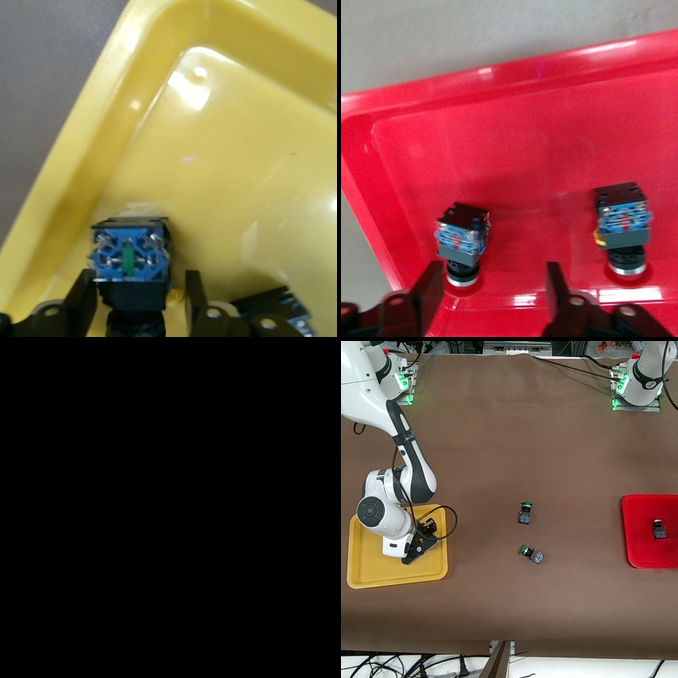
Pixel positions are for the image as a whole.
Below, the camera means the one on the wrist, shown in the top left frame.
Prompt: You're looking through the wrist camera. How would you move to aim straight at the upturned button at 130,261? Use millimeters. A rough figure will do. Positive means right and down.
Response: -3, -25

